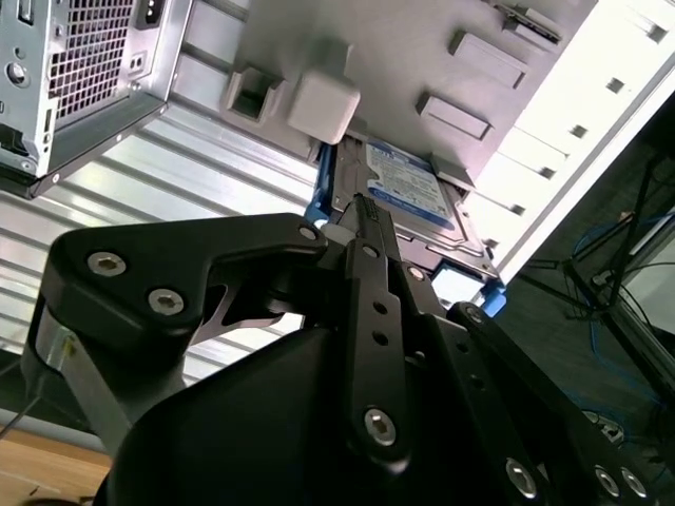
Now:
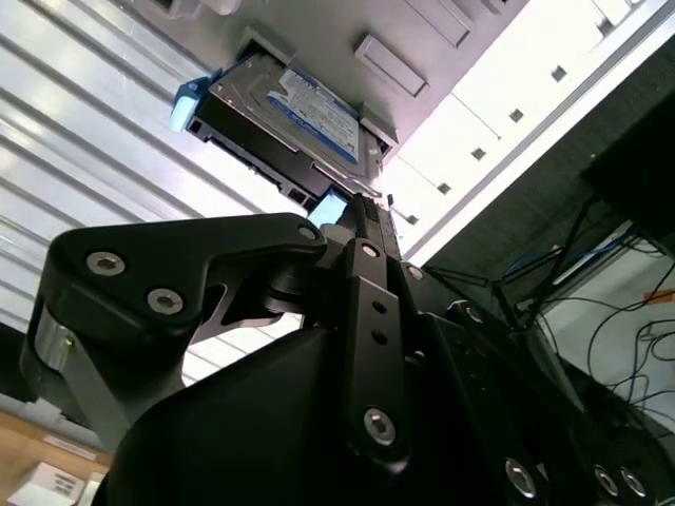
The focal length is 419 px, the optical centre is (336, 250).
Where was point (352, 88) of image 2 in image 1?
[421, 142]
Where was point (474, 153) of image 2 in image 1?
[542, 172]
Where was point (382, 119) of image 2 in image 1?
[451, 163]
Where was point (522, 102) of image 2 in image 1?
[584, 120]
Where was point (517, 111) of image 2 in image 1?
[578, 126]
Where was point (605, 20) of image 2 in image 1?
[655, 26]
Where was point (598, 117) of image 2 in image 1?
hidden
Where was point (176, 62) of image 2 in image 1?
[261, 152]
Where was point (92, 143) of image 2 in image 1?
hidden
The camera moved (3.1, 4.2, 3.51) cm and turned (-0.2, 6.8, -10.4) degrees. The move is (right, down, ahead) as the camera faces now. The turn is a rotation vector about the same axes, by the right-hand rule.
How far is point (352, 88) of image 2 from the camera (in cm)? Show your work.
Match in image 1: (421, 142)
Lens distortion: small
With the camera's turn undone = (421, 142) rotated by (0.2, -6.8, 10.4) degrees = (388, 155)
Parallax in y = 155 - 88 = 67 px
Pixels from centre = 155 - 250 = -95 px
Depth = (focal length · move down - pixels from centre · move ahead) / parallax = (419 · 4.2 - (-95) · 3.51) / 67 = (1759.8 - (-333.45)) / 67 = 2093.25 / 67 = 31.2 cm
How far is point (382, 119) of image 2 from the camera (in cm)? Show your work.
Match in image 1: (451, 163)
Lens distortion: small
With the camera's turn undone = (451, 163) rotated by (0.2, -6.8, 10.4) degrees = (413, 181)
Parallax in y = 181 - 119 = 62 px
Pixels from centre = 181 - 250 = -69 px
Depth = (focal length · move down - pixels from centre · move ahead) / parallax = (419 · 4.2 - (-69) · 3.51) / 62 = (1759.8 - (-242.19)) / 62 = 2001.99 / 62 = 32.3 cm
